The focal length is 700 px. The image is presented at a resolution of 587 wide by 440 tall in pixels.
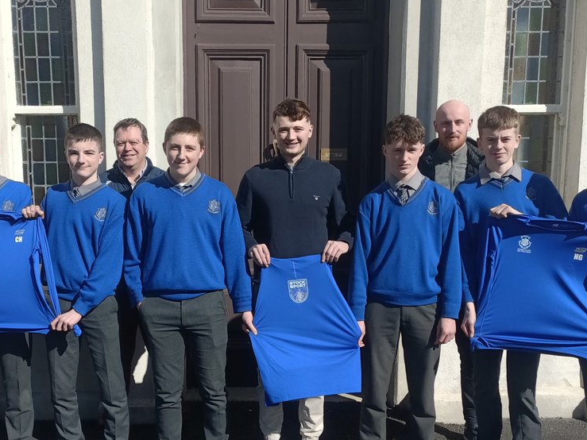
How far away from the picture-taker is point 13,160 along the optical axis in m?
5.36

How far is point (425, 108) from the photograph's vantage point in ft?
17.0

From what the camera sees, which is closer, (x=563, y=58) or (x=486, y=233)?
(x=486, y=233)

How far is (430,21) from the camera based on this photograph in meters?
5.18

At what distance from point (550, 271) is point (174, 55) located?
9.86ft

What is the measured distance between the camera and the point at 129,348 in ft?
15.6

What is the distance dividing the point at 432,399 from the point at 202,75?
9.85 ft

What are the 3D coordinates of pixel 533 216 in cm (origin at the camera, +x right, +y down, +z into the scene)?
(130, -1, 394)

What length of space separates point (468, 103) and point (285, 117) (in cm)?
164

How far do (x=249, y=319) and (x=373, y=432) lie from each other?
3.25 ft

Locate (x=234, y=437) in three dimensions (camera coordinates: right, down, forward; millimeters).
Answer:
(-406, 1503, 4766)

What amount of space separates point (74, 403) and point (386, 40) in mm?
3519

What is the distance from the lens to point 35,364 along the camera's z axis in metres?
5.05

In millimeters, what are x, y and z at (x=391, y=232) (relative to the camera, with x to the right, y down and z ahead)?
(546, 72, 3976)

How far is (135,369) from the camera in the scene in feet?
16.7

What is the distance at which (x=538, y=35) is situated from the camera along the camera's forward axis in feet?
18.5

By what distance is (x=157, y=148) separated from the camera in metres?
5.18

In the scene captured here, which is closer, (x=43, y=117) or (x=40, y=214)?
(x=40, y=214)

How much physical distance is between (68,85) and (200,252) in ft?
7.49

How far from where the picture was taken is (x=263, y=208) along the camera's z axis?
4196 mm

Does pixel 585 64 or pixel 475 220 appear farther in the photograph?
pixel 585 64
